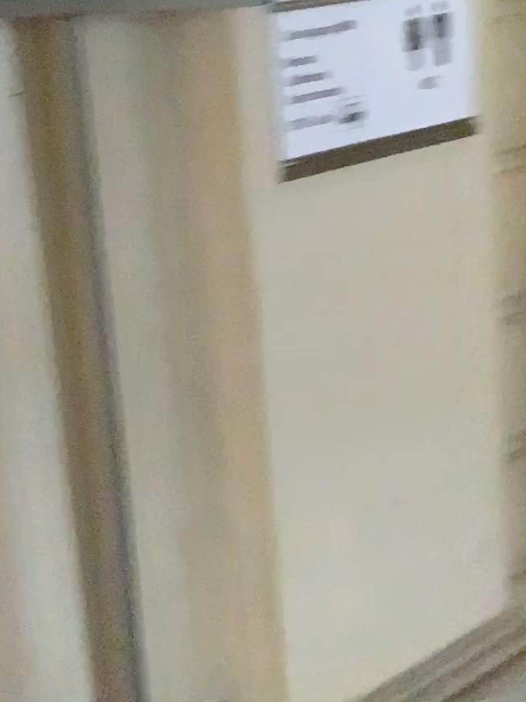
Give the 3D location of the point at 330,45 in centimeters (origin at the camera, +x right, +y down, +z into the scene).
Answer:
(10, -44, 187)

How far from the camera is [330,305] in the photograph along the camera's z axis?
1967 millimetres

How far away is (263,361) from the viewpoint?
1.90 meters

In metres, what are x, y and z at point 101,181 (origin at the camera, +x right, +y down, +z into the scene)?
(-0.23, -0.24, 1.88)

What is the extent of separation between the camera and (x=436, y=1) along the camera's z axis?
1994 mm

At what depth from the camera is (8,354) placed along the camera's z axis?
199 centimetres

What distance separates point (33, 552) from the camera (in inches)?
82.6

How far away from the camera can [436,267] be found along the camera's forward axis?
2.11m

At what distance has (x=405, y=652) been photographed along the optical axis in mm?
2246

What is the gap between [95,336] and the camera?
1.82 metres

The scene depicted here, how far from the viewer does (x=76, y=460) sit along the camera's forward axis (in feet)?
6.78
